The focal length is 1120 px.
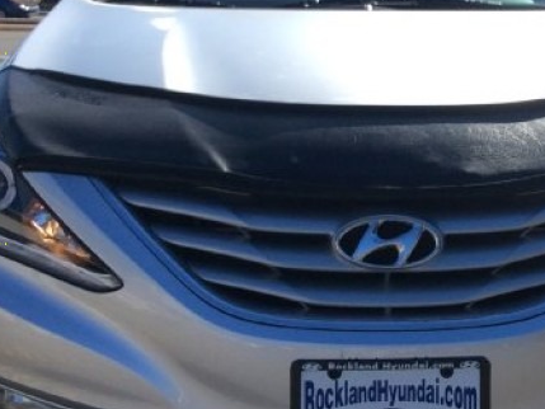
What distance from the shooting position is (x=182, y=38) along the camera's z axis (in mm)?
2720

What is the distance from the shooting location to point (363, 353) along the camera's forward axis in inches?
82.5

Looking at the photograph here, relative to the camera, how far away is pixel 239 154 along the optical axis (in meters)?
2.21

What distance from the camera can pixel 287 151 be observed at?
2.20m

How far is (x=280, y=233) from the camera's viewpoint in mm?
2162

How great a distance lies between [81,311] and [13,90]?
0.64m

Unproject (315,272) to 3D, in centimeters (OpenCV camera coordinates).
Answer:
(8, 13, 215)

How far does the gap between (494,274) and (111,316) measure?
73 cm

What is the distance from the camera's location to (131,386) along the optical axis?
2.17m

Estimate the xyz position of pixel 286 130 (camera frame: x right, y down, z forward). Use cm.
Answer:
(3, -15, 225)

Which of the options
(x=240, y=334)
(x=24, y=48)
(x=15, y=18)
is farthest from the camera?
(x=15, y=18)

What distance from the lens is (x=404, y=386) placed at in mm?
2109

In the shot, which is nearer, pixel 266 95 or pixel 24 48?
pixel 266 95

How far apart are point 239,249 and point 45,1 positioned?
88.2 inches

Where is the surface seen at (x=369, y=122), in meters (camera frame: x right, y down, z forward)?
(0.20, -0.17, 2.25)

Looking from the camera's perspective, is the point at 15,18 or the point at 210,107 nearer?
the point at 210,107

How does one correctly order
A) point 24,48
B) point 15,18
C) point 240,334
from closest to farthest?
point 240,334 → point 24,48 → point 15,18

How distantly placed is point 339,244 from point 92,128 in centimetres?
57

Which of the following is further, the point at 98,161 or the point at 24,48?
the point at 24,48

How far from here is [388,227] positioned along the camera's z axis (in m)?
2.15

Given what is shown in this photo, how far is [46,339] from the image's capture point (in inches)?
87.2

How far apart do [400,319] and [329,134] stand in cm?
39
